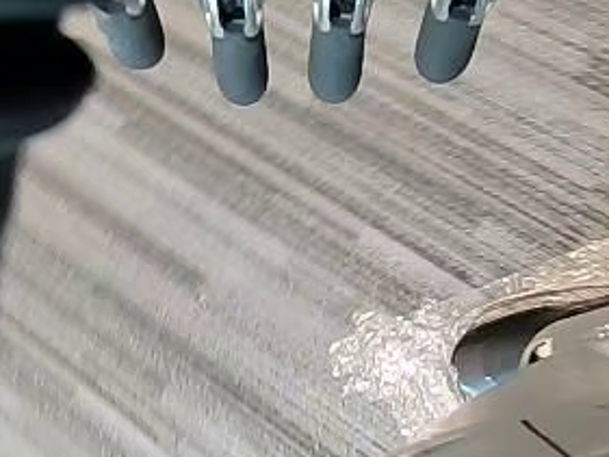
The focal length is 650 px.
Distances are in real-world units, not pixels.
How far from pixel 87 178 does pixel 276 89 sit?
223mm

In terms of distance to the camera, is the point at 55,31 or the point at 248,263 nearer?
the point at 55,31

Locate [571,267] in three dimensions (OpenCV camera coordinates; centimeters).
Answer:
(21.8, 3.2, 53.8)

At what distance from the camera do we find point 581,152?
0.548 m

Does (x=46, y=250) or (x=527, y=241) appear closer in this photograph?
(x=527, y=241)

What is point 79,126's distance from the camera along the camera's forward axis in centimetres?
70.2

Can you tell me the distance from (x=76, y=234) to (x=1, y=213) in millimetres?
603

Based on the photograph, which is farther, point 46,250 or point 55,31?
point 46,250

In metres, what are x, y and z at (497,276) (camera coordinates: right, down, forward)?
(0.162, 0.041, 0.554)

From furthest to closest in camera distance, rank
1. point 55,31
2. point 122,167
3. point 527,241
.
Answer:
point 122,167
point 527,241
point 55,31

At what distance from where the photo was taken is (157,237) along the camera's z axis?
2.144 ft

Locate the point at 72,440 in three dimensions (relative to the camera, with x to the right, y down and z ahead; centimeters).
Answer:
(-23.3, 21.3, 64.4)

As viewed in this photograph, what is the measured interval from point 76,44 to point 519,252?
0.507 meters

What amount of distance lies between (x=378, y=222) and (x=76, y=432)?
1.200 ft

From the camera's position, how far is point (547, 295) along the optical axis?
1.773 feet

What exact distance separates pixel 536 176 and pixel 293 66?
24.9cm

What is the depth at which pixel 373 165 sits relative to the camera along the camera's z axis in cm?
59.9

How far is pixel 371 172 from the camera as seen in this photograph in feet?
1.965

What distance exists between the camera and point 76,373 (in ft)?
2.150

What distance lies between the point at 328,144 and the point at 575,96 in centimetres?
21.5

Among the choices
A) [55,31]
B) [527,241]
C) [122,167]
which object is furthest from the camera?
[122,167]

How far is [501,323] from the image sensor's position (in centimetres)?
54.4

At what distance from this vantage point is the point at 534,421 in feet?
0.610
